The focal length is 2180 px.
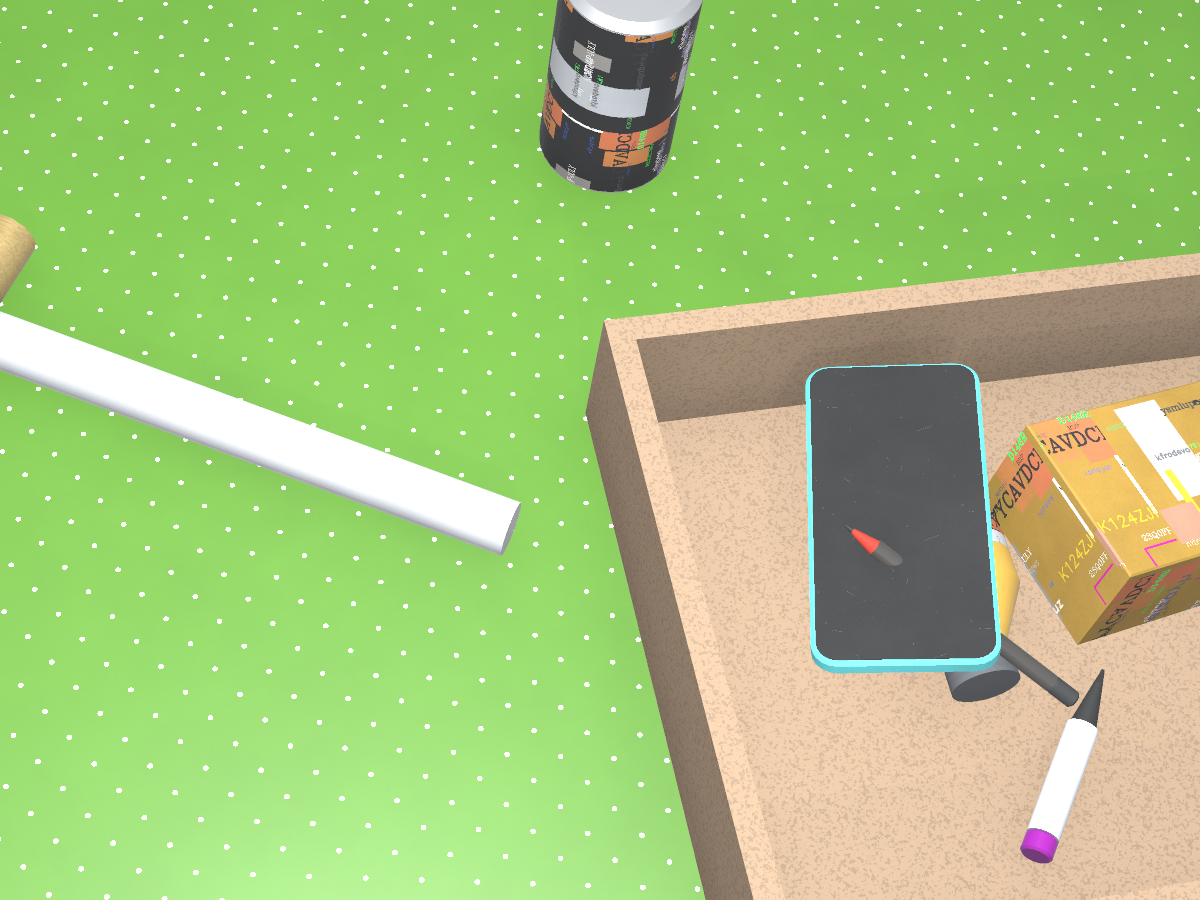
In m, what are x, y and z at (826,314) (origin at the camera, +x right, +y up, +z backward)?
(0.100, 0.060, -0.960)

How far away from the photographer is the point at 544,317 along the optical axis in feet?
3.392

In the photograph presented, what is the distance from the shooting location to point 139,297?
3.327 ft

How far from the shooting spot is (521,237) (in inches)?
41.63

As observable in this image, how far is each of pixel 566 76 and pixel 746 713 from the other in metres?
0.310

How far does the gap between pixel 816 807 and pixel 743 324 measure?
0.211m

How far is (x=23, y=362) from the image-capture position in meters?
0.965

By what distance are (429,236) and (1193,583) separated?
0.393 meters

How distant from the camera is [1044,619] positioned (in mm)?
974

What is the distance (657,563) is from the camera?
0.901 m

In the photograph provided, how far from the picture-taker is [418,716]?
3.014 feet

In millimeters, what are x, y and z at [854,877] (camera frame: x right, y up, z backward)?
(105, -177, -900)

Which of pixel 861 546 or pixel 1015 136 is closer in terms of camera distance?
pixel 861 546

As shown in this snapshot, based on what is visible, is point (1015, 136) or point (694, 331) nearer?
point (694, 331)

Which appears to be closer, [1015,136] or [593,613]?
[593,613]

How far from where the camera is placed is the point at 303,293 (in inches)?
40.38

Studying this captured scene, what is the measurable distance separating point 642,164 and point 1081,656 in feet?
1.035
